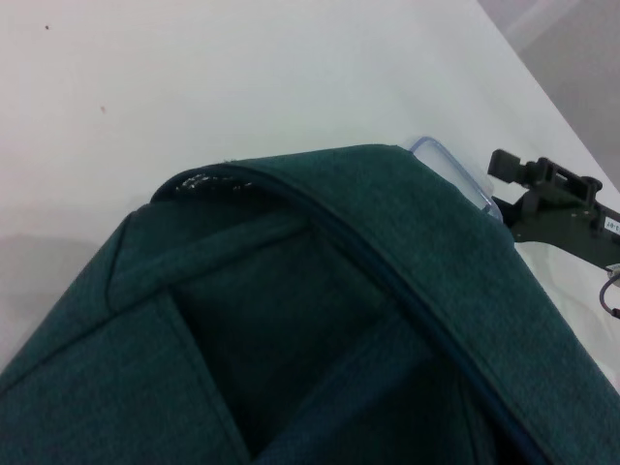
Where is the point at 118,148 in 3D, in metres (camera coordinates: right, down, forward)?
(-0.107, -0.050, 0.343)

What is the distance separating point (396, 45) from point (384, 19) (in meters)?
0.03

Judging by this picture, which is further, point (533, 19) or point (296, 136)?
point (533, 19)

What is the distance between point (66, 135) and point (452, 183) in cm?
35.2

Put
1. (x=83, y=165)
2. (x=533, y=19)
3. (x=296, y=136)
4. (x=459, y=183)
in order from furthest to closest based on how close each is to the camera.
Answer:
(x=533, y=19)
(x=459, y=183)
(x=296, y=136)
(x=83, y=165)

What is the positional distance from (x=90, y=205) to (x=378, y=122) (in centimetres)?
29.0

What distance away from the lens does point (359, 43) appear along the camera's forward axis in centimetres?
57.4

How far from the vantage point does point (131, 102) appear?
14.38 inches

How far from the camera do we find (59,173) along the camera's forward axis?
312mm

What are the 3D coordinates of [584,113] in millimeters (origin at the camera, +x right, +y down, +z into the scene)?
(664, -287, 1409)

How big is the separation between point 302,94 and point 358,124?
0.193 ft

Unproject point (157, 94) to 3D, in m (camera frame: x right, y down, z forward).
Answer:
(-0.094, -0.091, 0.381)

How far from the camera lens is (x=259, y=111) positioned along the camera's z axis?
0.43 meters

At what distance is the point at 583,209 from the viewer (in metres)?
0.47

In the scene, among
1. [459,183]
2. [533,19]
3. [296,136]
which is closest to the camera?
[296,136]

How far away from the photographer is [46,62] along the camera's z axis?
341mm

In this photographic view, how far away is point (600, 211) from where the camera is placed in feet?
1.58

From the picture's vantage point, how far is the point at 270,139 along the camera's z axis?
0.43 meters

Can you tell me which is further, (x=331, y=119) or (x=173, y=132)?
(x=331, y=119)

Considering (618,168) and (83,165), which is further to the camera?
(618,168)

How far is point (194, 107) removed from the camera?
1.300 ft

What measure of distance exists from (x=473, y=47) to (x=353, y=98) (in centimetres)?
29.9

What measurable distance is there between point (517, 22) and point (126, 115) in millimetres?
1054
